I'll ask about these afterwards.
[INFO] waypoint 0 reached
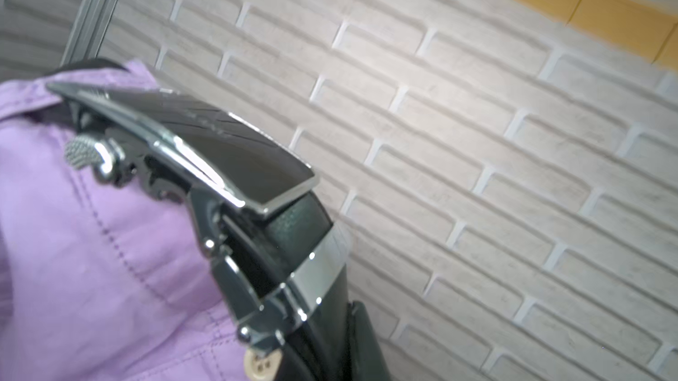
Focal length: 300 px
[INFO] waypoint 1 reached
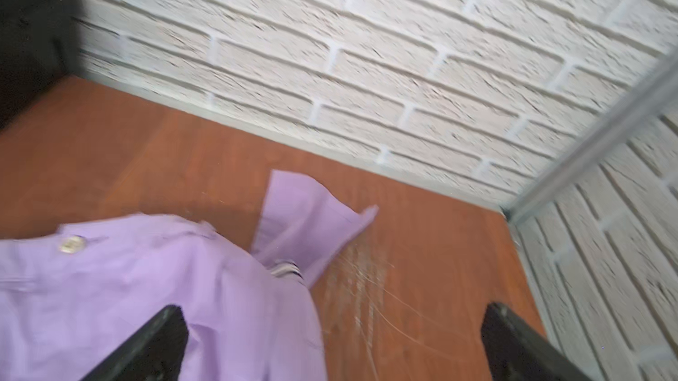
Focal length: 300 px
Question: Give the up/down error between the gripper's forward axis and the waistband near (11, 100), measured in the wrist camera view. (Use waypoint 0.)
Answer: About 2.2 in up.

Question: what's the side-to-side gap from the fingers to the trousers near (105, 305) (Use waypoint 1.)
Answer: Estimate: 7.4 in left.

